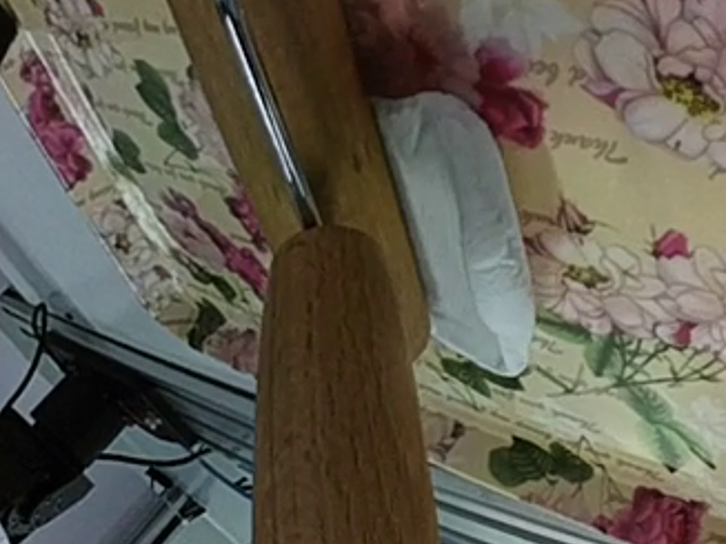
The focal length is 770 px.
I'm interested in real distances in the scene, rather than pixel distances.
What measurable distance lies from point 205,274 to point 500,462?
13.1 cm

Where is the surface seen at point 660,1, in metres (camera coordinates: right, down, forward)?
(0.043, -0.039, 0.101)

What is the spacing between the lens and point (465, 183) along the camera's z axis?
0.15 m

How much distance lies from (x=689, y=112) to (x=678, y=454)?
11.0cm

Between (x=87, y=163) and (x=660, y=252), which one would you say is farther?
(x=87, y=163)

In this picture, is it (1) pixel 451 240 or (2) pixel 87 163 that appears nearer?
(1) pixel 451 240

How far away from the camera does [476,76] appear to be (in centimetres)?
13.5

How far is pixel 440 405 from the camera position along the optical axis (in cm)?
25.5

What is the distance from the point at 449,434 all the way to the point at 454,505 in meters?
0.06

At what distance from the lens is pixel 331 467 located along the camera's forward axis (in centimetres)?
9.7

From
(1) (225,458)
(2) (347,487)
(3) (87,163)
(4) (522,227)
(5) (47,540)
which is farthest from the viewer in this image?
(5) (47,540)

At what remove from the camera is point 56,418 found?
0.55 m

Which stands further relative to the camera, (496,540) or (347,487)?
(496,540)

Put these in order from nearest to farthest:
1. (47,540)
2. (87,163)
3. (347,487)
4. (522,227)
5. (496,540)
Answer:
(347,487)
(522,227)
(87,163)
(496,540)
(47,540)

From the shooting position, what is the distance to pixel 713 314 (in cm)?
14.2

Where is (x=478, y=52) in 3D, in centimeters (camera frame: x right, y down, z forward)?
(2.0, -3.8, 13.0)

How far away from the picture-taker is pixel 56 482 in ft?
1.70

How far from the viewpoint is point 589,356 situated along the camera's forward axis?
0.586 feet

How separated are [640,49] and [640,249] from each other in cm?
4.6

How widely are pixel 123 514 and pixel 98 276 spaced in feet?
1.71

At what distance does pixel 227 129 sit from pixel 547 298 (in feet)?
0.27

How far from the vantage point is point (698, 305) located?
14.3 centimetres

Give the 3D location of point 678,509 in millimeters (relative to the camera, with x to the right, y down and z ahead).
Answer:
(92, 71, 206)
